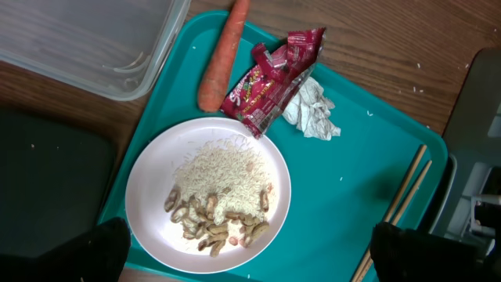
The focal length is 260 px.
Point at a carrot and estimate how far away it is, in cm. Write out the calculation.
Position in the image: (213, 88)
Edges: (213, 52), (234, 57)
Size in pixels = sqrt((234 - 213)^2 + (57 - 52)^2) = 22 px
Actual size: about 2.1 cm
Depth = focal length * actual size / size in pixels = 260 * 2.1 / 22 = 24.8 cm
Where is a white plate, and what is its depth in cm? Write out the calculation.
Position in the image: (178, 142)
Edges: (137, 158), (276, 234)
Size in pixels = sqrt((276 - 137)^2 + (234 - 158)^2) = 158 px
Actual size: about 18.7 cm
Depth = focal length * actual size / size in pixels = 260 * 18.7 / 158 = 30.8 cm
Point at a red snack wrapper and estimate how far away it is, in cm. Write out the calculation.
Position in the image: (254, 104)
Edges: (238, 120), (303, 31)
Size in pixels = sqrt((303 - 238)^2 + (120 - 31)^2) = 110 px
Actual size: about 11.1 cm
Depth = focal length * actual size / size in pixels = 260 * 11.1 / 110 = 26.2 cm
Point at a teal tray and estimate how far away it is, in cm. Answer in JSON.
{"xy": [314, 253], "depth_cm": 35.9}
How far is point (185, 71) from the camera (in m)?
0.277
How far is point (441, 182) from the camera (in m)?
0.374
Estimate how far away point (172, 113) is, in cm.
28.1
